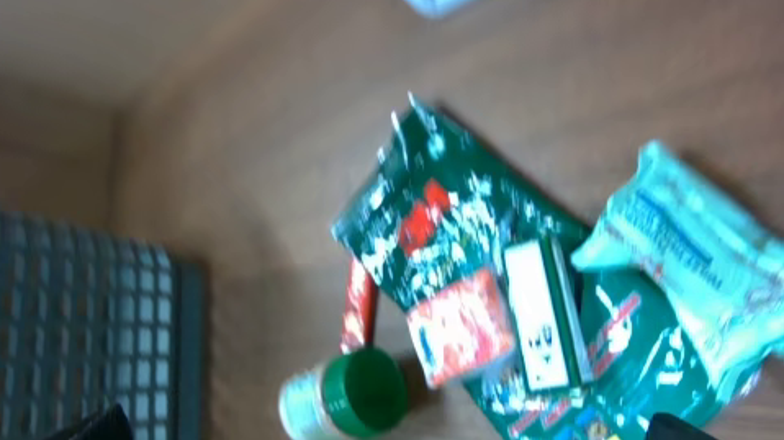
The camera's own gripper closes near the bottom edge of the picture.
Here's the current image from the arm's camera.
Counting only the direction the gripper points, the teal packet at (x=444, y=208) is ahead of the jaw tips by 29.7 cm.
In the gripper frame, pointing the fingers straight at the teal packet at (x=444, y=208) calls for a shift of 4.1 cm right and 7.0 cm down.
